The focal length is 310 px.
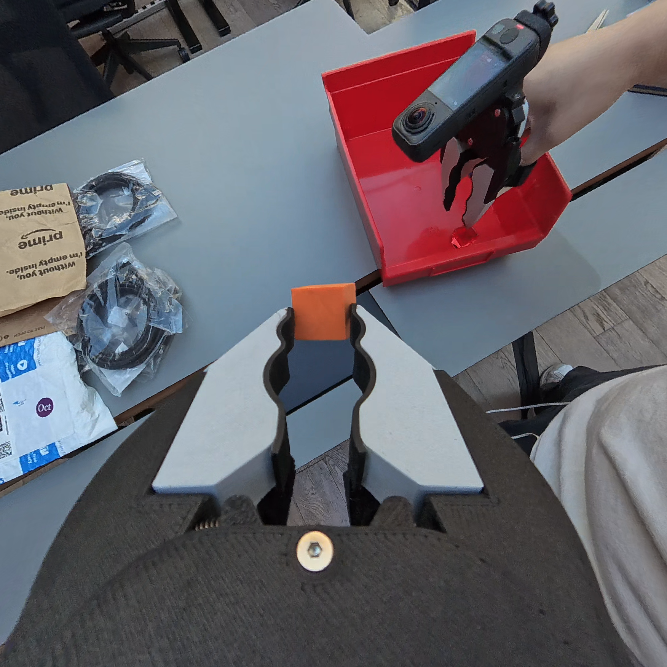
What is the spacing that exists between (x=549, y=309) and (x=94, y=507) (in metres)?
0.483

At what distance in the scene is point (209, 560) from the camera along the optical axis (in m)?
0.048

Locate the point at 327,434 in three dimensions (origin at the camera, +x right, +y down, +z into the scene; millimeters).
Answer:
(-8, 127, 381)

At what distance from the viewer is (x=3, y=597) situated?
349mm

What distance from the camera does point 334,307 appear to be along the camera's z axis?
0.473 feet

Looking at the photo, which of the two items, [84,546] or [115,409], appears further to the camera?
[115,409]

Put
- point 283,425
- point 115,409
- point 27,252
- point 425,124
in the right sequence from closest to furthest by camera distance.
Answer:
1. point 283,425
2. point 425,124
3. point 115,409
4. point 27,252

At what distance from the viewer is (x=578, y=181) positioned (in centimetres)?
57.7

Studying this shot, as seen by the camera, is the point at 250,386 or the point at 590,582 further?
the point at 250,386

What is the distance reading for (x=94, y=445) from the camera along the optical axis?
394 millimetres

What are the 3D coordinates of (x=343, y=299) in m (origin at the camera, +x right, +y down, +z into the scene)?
(0.004, -0.015, 0.142)

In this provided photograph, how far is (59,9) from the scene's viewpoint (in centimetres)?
138.6

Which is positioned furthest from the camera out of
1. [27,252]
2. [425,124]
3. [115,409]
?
[27,252]

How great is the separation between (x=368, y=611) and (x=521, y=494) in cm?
3.8

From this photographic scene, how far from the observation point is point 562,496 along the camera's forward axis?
1.003ft

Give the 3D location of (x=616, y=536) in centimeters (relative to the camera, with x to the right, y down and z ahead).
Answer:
(22.6, 16.3, 25.0)

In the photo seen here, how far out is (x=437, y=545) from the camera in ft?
0.166

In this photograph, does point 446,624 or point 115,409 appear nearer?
point 446,624

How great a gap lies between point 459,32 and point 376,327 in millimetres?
940

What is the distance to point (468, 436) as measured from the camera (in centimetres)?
7.4

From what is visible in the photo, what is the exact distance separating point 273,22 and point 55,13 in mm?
392

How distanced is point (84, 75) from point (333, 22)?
1.685ft

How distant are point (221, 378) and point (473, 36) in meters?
0.569
